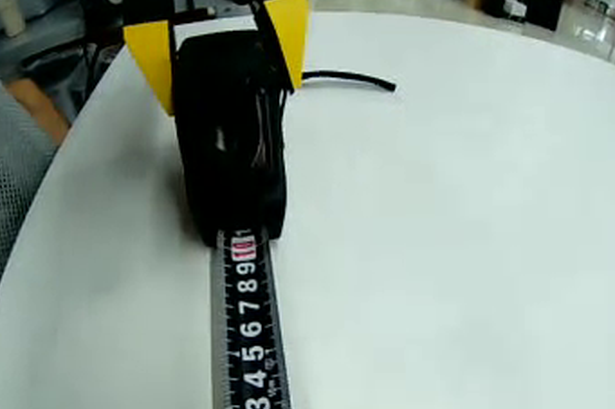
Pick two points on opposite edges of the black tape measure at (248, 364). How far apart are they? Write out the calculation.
Actual size ~ 2.3 cm
Endpoints: (220, 368), (284, 360)
Size in pixels = sqrt((284 - 220)**2 + (368 - 360)**2) = 64 px
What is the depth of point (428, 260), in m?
0.175
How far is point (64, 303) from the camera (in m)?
0.167
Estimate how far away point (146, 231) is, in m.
0.193
